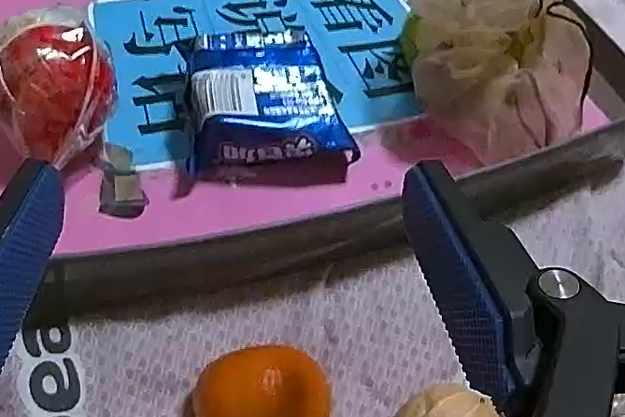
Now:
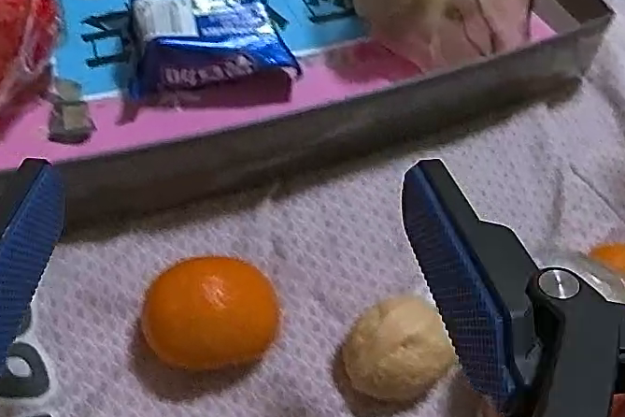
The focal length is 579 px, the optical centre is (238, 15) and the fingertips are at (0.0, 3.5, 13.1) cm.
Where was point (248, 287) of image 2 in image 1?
[299, 374]
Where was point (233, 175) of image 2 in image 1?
[288, 260]
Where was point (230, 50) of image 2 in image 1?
[291, 131]
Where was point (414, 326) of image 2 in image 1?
out of view
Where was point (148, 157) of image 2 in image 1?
[210, 248]
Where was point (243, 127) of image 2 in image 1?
[305, 220]
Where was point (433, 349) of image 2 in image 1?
out of view
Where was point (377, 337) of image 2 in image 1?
out of view
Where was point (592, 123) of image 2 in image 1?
out of view
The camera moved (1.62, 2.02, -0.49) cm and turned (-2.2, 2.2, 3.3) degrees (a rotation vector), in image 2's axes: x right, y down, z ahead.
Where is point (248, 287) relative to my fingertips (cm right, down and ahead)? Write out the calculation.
Same point in image 1: (299, 374)
Lens distortion: too large to triangulate
Depth ≈ 14.7 cm
Right of the camera ≈ 0.3 cm
Down from the camera ≈ 7.5 cm
From the fingertips = (right, down, depth) - fingertips = (0.3, 7.5, 14.7) - (0.0, 3.5, 13.1) = (0.3, 4.0, 1.6) cm
Would the fingertips close on that exact spot? no
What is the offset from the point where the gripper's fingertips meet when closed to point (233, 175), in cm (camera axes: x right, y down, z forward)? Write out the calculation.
Same point in image 1: (288, 260)
Lens distortion: too large to triangulate
Depth ≈ 18.7 cm
Right of the camera = (x - centre x) * depth / focal length = (233 - 238) * 18.7 / 579 = -0.2 cm
Down from the camera = (y - centre y) * depth / focal length = (175 - 15) * 18.7 / 579 = 5.2 cm
From the fingertips = (right, down, depth) - fingertips = (-0.2, 5.2, 18.7) - (0.0, 3.5, 13.1) = (-0.2, 1.7, 5.6) cm
Would the fingertips close on that exact spot? no
